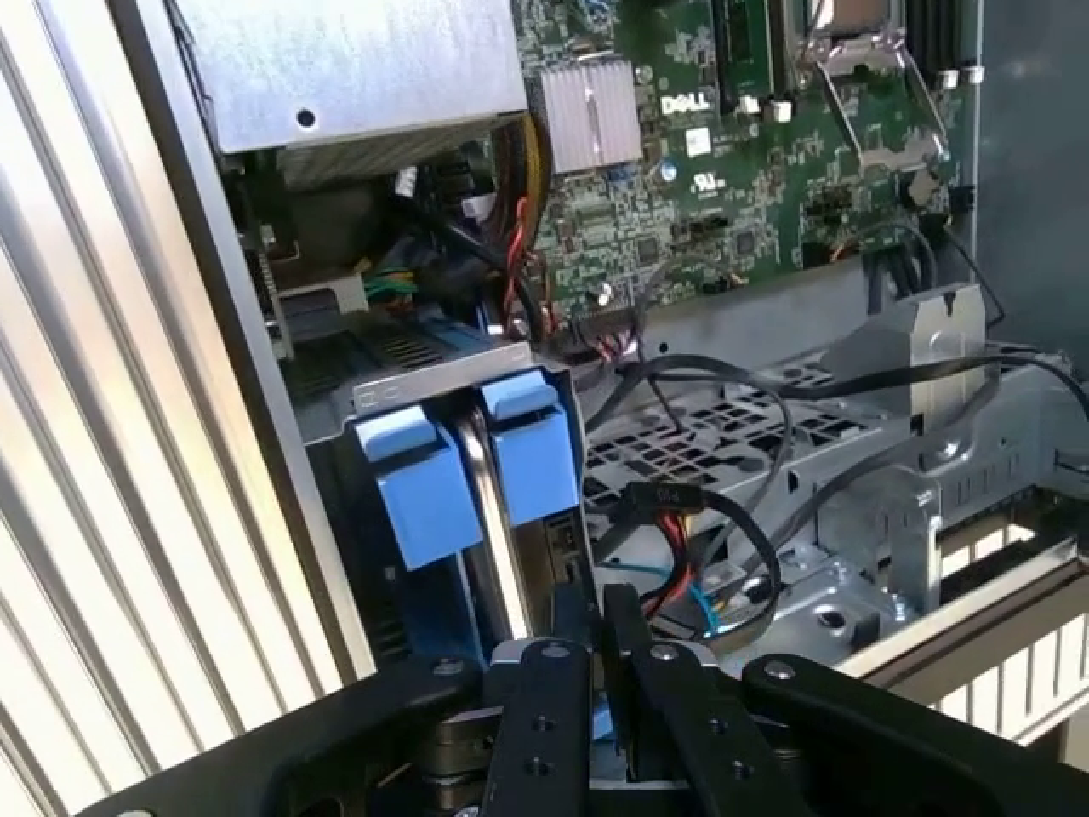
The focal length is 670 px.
Moving the motherboard at (717, 162) over to the blue bracket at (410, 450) requires a horizontal shift in the frame to the left.
the motherboard at (717, 162) is the destination; in depth from the camera, the blue bracket goes farther
The way the motherboard at (717, 162) must go, vertically in the frame, to land at the blue bracket is down.
